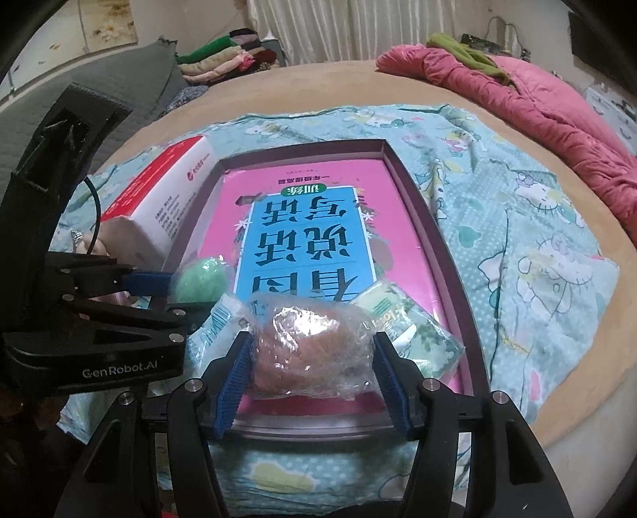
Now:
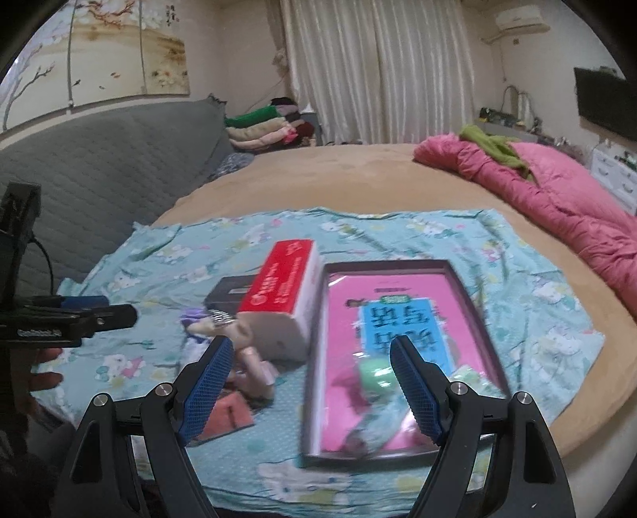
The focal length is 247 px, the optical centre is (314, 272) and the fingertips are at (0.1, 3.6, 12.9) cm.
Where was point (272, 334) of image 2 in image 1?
[128, 245]
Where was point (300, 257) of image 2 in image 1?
[175, 154]
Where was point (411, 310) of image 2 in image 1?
[322, 202]
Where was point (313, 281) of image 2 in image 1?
[189, 178]
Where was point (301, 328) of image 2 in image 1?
[147, 231]
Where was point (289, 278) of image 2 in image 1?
[149, 177]
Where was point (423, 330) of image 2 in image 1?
[332, 225]
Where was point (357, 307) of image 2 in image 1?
[249, 204]
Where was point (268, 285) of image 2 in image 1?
[128, 191]
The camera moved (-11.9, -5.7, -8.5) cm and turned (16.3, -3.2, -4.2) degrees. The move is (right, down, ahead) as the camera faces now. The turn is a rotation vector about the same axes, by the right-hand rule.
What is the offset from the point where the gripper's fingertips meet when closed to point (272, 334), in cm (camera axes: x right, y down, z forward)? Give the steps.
Match in image 1: (128, 245)
Lens distortion: too large to triangulate
Depth by eye ≈ 28.1 cm
Right of the camera ≈ -4.9 cm
Down from the camera ≈ 7.3 cm
From the fingertips = (right, down, depth) − fingertips = (-4.9, 7.3, 28.1) − (0.1, 3.6, 12.9) = (-5.0, 3.7, 15.2) cm
Between the fingers? no
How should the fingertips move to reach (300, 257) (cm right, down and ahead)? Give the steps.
Match in image 1: (175, 154)
Lens distortion: too large to triangulate
Depth by eye ≈ 35.6 cm
Right of the camera = (x − centre x) × depth / focal length = (300 − 314) × 35.6 / 247 = -2.0 cm
Down from the camera = (y − centre y) × depth / focal length = (257 − 272) × 35.6 / 247 = -2.2 cm
From the fingertips = (right, down, depth) − fingertips = (-2.0, -2.2, 35.6) − (0.1, 3.6, 12.9) = (-2.1, -5.8, 22.7) cm
Between the fingers? no
